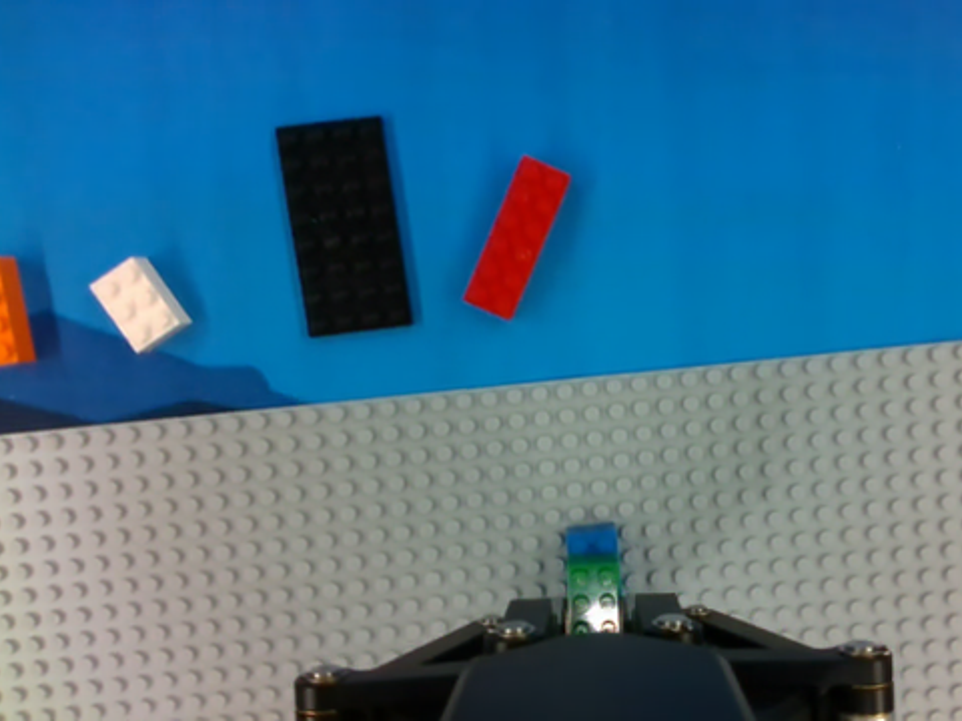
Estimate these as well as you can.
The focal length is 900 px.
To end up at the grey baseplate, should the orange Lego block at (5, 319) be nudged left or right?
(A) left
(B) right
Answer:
B
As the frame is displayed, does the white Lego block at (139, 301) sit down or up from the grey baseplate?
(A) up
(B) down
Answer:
A
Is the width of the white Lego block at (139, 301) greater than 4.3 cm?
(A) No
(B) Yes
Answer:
A
